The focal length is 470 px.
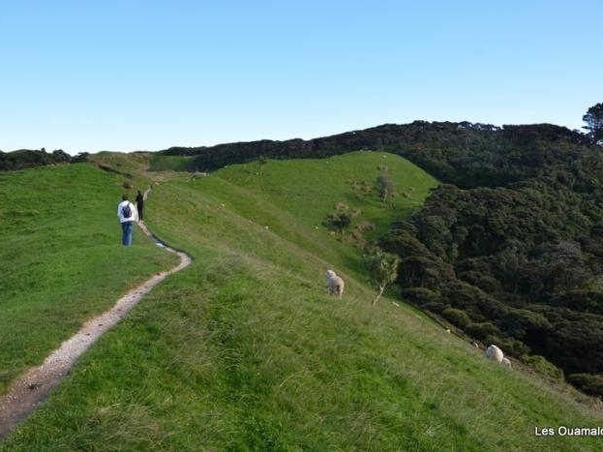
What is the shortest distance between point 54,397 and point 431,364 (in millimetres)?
11498

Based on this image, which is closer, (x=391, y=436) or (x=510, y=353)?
(x=391, y=436)

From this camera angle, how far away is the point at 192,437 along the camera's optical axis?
8.32 meters

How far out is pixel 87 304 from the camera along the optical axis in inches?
547

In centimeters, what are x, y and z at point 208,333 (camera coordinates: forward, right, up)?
(1193, -237, -274)

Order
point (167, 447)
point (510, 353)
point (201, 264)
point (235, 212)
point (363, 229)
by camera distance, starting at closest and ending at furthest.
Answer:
point (167, 447), point (201, 264), point (510, 353), point (235, 212), point (363, 229)

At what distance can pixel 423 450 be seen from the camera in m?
10.6

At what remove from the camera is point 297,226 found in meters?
64.7

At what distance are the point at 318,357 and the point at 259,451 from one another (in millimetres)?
4158

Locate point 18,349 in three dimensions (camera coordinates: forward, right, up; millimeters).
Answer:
(10337, -6247, -2741)

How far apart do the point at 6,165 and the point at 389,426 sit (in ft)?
284

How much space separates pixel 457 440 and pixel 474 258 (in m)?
65.0

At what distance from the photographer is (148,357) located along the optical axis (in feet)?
34.1

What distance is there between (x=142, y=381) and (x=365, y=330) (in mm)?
8242

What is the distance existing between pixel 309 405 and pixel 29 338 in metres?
6.70

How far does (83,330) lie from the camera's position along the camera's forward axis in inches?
476

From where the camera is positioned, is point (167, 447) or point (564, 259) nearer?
point (167, 447)

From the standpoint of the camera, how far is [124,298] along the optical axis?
594 inches

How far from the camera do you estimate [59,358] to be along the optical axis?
10315 mm

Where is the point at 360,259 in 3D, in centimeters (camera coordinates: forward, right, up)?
(6369, 804, -462)

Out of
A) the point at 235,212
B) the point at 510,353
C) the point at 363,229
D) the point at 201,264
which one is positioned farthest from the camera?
the point at 363,229

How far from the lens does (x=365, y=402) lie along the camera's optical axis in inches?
445
